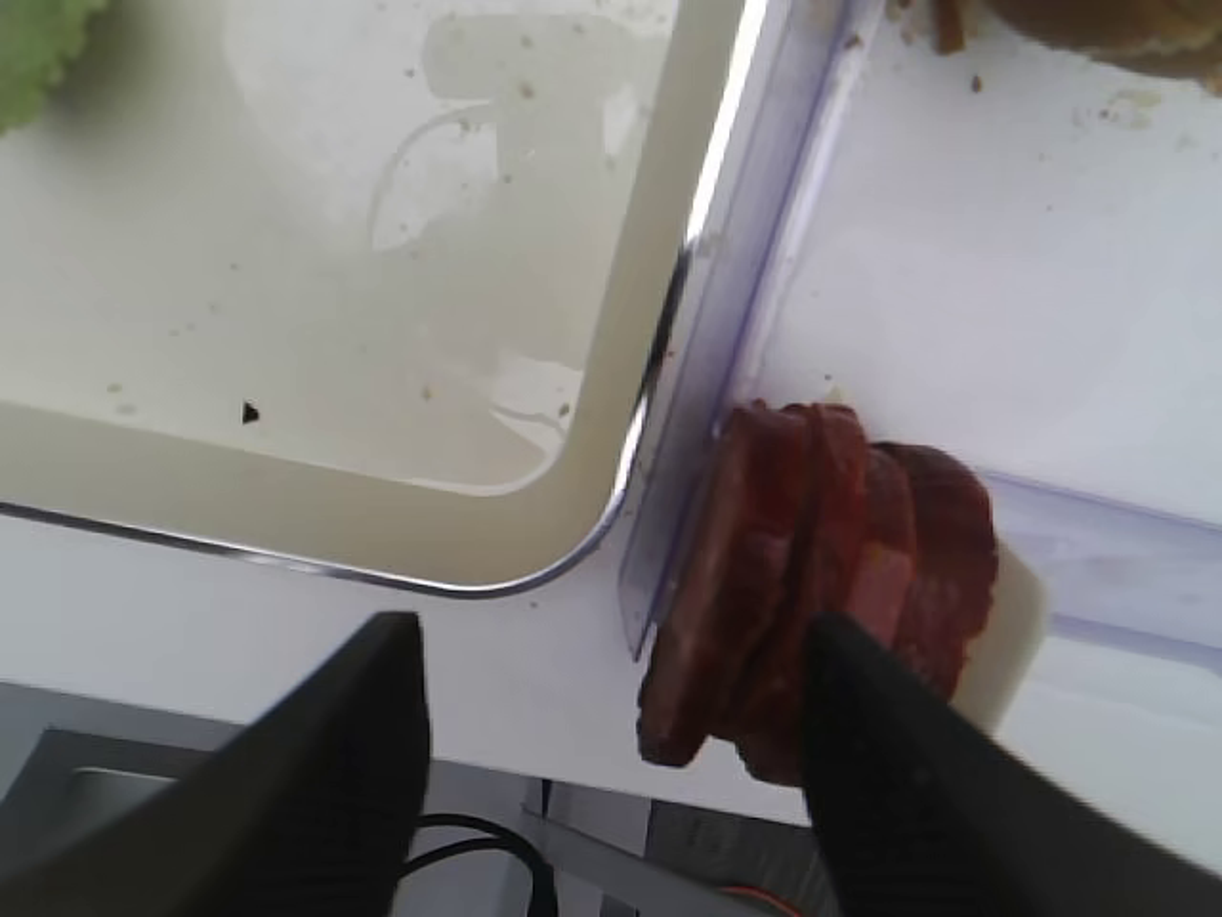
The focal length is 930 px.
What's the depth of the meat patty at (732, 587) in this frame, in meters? Depth: 0.136 m.
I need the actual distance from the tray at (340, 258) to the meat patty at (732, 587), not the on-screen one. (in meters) About 0.100 m apart.
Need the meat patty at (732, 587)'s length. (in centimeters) Probably 5.9 cm.
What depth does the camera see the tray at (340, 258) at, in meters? About 0.181 m from the camera.
